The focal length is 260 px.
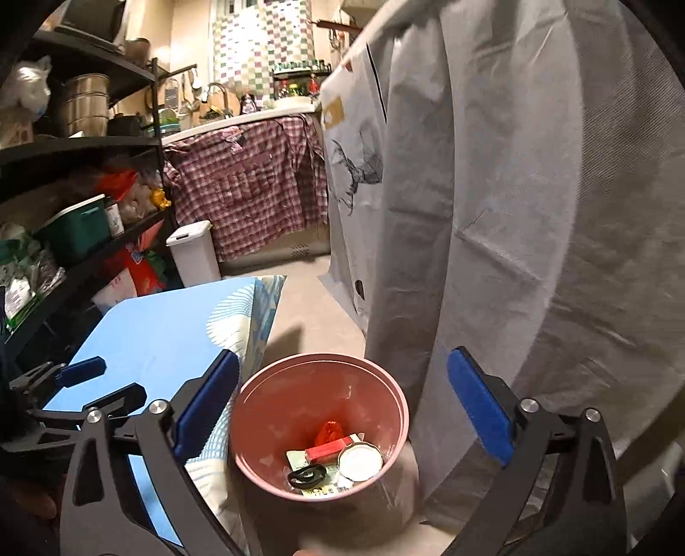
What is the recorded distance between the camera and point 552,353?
13.0 cm

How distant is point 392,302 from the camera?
1.299 ft

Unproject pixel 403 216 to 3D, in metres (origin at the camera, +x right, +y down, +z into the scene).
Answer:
(0.081, -0.086, 0.337)

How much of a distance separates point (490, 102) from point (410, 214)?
7.36 inches

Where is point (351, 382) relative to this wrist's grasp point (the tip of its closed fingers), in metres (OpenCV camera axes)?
(0.015, 0.136, 0.291)

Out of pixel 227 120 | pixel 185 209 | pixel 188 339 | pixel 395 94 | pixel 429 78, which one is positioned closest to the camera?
pixel 429 78

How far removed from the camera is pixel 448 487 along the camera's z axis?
24.5 centimetres

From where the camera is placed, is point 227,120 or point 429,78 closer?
point 429,78

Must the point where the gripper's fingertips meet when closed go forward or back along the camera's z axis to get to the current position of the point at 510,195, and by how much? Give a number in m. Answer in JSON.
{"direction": "forward", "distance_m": 0.040}

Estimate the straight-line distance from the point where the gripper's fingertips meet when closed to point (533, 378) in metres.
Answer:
0.14

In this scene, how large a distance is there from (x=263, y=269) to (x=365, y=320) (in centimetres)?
85.3

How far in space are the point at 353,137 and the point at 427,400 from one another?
19.76 inches

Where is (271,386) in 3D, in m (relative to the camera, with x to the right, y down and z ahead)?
(-0.117, 0.174, 0.397)

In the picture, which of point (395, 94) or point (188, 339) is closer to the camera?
point (395, 94)

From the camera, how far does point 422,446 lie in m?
0.41

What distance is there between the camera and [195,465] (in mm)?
207

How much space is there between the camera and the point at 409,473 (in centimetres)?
43.6

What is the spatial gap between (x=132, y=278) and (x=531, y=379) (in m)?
1.16

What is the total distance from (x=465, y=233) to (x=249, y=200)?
1.18 m

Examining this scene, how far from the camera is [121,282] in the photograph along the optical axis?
2.287ft

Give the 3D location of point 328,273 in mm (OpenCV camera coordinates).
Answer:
(-69, -37, 1284)

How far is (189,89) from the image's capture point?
1243 mm

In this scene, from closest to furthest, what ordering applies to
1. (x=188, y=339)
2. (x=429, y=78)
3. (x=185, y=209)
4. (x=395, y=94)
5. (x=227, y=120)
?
(x=429, y=78), (x=395, y=94), (x=188, y=339), (x=227, y=120), (x=185, y=209)

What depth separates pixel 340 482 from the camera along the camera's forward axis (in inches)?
14.04

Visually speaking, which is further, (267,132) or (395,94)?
(267,132)

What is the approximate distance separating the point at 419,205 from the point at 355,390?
311mm

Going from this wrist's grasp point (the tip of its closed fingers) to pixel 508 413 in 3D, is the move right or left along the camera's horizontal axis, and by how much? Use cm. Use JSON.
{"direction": "right", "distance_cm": 5.2}
